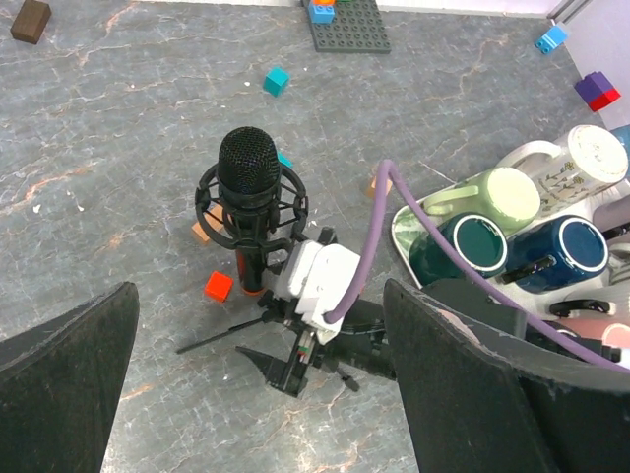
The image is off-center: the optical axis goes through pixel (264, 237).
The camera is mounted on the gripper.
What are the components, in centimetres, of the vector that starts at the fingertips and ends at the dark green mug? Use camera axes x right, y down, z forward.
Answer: (24.5, -2.1, 34.3)
